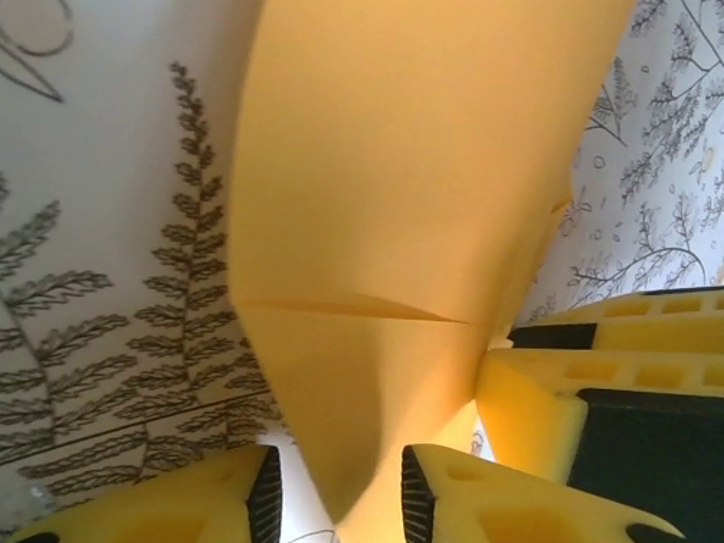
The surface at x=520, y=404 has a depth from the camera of 117 millimeters.
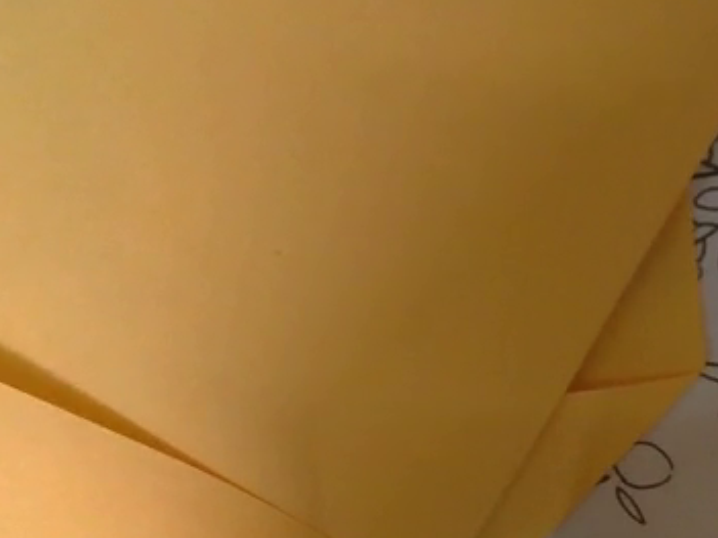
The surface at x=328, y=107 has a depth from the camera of 72 millimeters.
